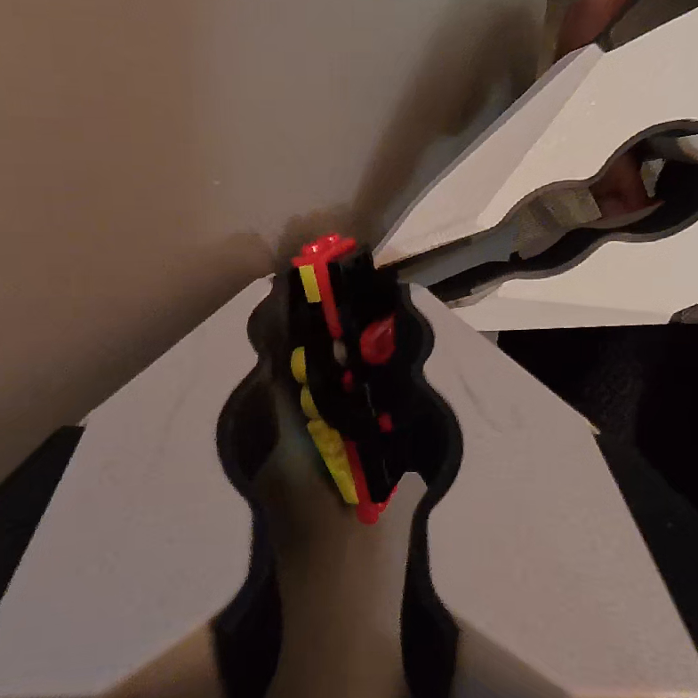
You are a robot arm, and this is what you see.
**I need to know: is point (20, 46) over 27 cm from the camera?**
No

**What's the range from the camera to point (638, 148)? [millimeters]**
Approx. 208 mm

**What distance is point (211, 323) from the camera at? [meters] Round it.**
Approx. 0.12 m

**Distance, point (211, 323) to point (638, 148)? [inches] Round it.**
Approx. 6 in

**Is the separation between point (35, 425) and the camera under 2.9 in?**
No

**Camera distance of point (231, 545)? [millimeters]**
Approx. 78 mm

